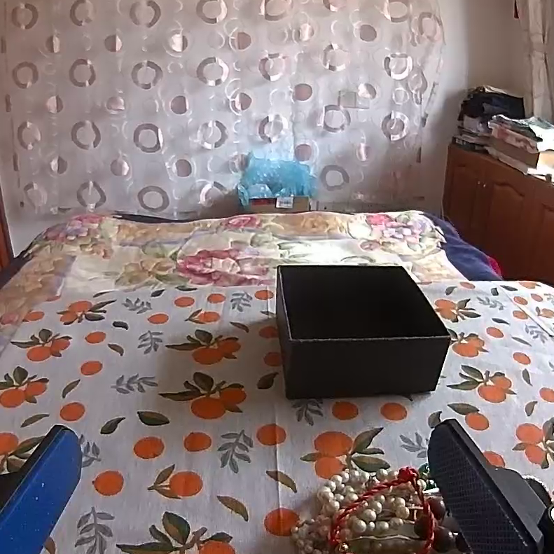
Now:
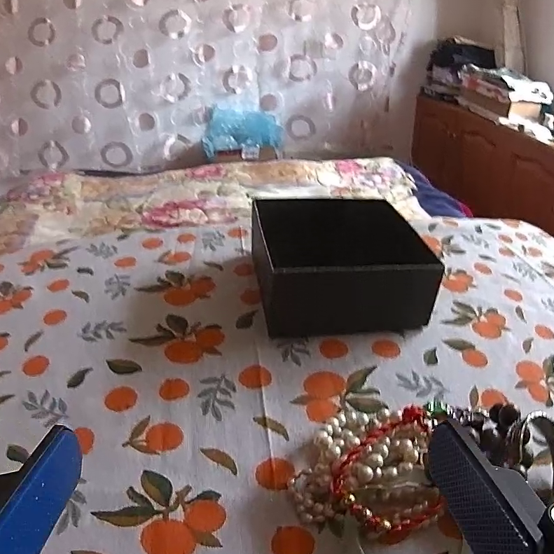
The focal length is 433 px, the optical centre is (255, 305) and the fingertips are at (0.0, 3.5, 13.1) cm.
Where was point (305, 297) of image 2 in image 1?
[320, 363]
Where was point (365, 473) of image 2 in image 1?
[359, 525]
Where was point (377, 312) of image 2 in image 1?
[387, 377]
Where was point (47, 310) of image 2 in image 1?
[84, 360]
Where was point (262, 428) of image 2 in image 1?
[273, 481]
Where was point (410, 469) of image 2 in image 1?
[401, 524]
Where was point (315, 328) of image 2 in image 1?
[329, 391]
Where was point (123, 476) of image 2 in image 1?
[147, 516]
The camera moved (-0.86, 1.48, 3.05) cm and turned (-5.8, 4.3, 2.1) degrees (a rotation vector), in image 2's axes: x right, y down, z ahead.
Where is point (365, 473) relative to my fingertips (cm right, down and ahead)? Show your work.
Match in image 1: (359, 525)
Lens distortion: too large to triangulate
Depth: about 18.9 cm
Right of the camera: about 5.2 cm
Down from the camera: about 7.9 cm
Offset = (right, down, depth) - fingertips = (5.2, 7.9, 18.9) - (0.0, 3.5, 13.1) = (5.2, 4.4, 5.8) cm
Between the fingers? no
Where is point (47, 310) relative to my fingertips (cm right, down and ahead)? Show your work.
Match in image 1: (84, 360)
Lens distortion: too large to triangulate
Depth: about 33.3 cm
Right of the camera: about -17.5 cm
Down from the camera: about 0.4 cm
Offset = (right, down, depth) - fingertips = (-17.5, 0.4, 33.3) - (0.0, 3.5, 13.1) = (-17.5, -3.1, 20.2) cm
Between the fingers? no
